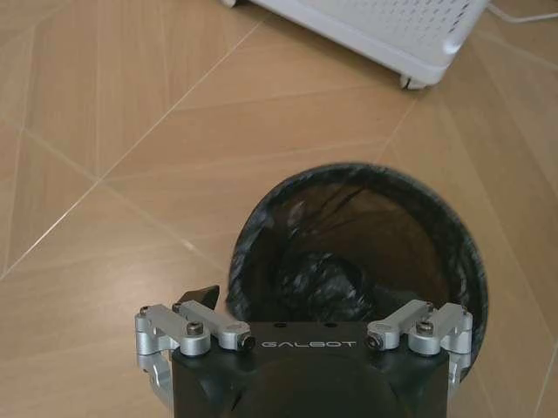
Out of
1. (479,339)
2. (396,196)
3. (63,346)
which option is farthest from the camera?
(63,346)

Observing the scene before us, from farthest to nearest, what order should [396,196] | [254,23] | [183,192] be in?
[254,23] → [183,192] → [396,196]

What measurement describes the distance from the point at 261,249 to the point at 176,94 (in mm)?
505

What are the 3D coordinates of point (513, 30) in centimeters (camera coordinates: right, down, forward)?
(56.3, -44.4, 82.8)

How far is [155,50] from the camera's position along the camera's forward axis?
0.757 meters

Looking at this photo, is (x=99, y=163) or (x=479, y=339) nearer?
(x=479, y=339)

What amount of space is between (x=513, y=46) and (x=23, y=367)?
116.0 centimetres

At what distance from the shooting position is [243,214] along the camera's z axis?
61.3 cm

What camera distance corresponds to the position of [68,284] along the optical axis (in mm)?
556

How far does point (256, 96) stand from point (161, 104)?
7.67 inches

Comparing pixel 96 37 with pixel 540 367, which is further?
pixel 96 37

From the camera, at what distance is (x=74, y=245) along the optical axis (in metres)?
0.580

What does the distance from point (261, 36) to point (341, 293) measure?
0.602 metres

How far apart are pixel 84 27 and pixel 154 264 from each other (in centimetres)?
59.6

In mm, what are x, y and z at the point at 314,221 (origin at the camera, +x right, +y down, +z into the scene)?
(44, 10, 446)

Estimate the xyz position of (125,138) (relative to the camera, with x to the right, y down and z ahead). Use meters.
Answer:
(-0.299, -0.148, 0.667)

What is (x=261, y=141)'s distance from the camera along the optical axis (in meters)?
0.676

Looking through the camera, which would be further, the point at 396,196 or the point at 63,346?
the point at 63,346

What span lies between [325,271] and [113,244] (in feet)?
1.184

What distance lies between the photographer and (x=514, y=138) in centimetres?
70.5

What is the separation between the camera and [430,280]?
390 mm

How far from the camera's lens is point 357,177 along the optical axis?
36.6cm

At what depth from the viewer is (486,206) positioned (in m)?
0.643
